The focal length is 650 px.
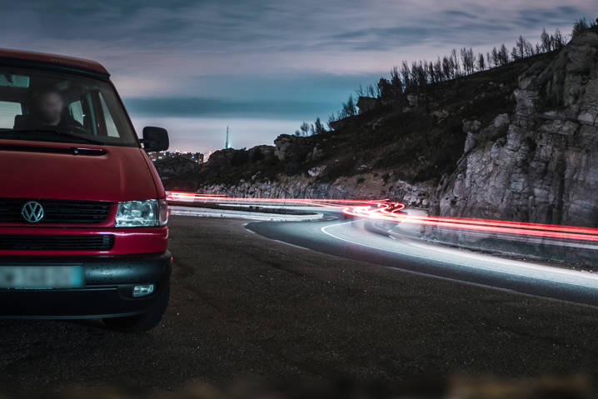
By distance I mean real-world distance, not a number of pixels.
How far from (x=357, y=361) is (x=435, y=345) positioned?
0.88 meters

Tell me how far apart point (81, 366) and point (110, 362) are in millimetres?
183

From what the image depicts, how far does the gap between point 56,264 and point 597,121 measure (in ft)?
98.6

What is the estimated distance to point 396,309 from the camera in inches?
260

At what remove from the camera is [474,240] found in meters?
21.7

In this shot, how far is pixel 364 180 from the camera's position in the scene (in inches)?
3101

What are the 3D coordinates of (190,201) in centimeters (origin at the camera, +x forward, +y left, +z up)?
(5177, 842, -18)

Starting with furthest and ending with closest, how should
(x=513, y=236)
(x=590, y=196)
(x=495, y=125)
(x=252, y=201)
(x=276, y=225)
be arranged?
(x=252, y=201) → (x=495, y=125) → (x=590, y=196) → (x=276, y=225) → (x=513, y=236)

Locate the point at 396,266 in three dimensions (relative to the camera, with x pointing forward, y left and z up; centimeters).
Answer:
(1146, -174, -119)

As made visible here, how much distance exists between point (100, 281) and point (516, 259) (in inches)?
512

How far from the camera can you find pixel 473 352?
4.87 m

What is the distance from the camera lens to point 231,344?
4905 millimetres

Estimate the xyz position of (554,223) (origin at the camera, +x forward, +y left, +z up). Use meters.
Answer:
(30.69, -12.34, -1.16)

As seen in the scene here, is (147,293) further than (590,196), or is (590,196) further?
(590,196)

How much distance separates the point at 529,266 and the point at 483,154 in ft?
83.8

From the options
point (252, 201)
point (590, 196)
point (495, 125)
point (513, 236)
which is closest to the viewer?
point (513, 236)

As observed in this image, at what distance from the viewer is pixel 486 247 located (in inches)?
821

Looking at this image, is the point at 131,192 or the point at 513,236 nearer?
the point at 131,192

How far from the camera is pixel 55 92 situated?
625cm

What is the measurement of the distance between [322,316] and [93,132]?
2671 millimetres

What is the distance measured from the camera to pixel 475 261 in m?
13.3

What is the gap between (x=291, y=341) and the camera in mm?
5055

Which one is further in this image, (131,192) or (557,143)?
(557,143)
